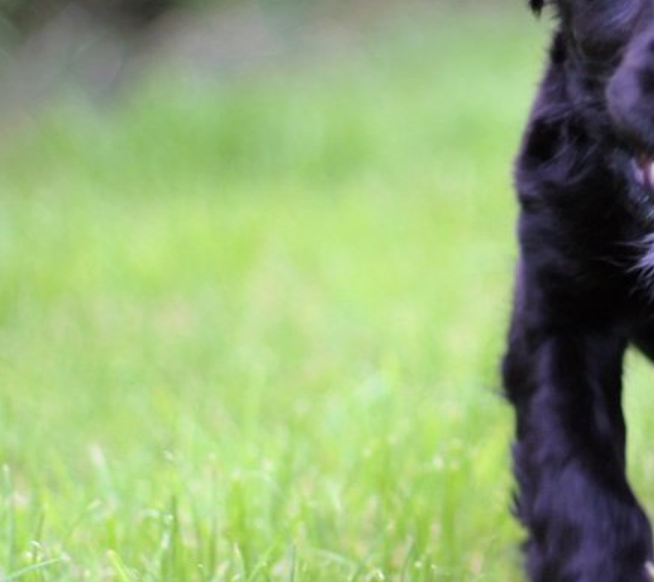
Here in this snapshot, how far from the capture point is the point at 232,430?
9.68 ft

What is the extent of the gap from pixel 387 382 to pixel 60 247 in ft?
4.61

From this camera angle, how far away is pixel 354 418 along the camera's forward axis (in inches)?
114

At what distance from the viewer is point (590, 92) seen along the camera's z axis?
2.21 m

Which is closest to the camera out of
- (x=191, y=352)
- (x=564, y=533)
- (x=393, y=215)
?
(x=564, y=533)

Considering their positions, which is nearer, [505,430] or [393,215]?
[505,430]

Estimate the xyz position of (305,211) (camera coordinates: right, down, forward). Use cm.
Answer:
(-6, -21, 470)

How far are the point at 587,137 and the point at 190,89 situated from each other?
11.7 ft

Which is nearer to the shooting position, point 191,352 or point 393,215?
point 191,352

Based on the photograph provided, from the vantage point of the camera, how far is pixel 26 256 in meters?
4.07

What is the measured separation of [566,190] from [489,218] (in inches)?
94.7

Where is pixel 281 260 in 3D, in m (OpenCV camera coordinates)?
(-0.11, -0.07, 4.22)

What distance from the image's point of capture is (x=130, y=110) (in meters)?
5.55

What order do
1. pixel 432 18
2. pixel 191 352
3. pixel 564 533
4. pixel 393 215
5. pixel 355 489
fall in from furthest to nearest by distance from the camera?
pixel 432 18, pixel 393 215, pixel 191 352, pixel 355 489, pixel 564 533

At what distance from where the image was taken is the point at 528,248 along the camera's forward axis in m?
2.28

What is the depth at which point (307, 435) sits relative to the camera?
114 inches

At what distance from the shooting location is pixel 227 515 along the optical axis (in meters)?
2.37

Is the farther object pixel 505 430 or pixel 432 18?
pixel 432 18

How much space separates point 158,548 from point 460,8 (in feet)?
20.5

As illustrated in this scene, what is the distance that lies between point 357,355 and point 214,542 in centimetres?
131

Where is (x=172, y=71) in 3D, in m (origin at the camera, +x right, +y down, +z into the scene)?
(-0.55, -0.78, 6.35)

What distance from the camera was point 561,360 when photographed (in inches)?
88.3

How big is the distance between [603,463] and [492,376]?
3.63ft
